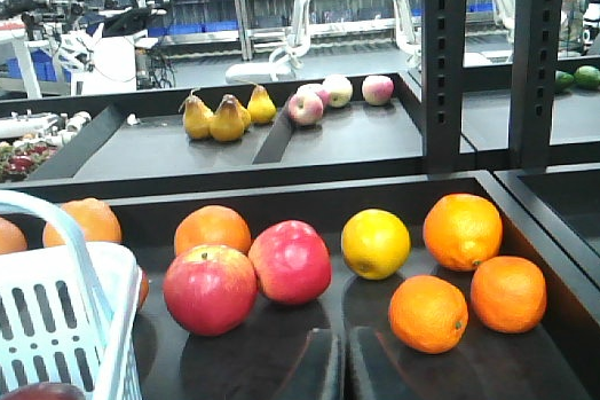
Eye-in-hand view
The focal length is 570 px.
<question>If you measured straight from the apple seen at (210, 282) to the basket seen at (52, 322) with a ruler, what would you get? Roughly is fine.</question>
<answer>Straight line: 14cm.</answer>
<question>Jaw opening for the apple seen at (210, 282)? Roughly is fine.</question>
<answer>Best guess: 9cm.</answer>
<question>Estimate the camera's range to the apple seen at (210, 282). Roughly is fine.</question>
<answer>57cm.</answer>
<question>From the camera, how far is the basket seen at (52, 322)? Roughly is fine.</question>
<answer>50cm, roughly.</answer>
